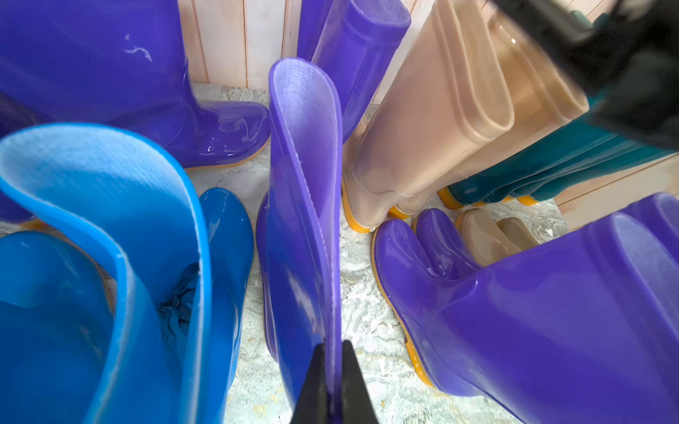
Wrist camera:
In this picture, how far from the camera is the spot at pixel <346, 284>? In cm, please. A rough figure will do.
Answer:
37 cm
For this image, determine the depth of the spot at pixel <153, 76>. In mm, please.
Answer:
230 mm
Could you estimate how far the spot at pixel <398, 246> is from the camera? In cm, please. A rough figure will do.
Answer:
36 cm
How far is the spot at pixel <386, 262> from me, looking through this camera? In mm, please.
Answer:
356 mm
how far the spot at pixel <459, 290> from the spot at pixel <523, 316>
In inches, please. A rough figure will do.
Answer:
3 in
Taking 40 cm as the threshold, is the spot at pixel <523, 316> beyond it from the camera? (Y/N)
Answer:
N
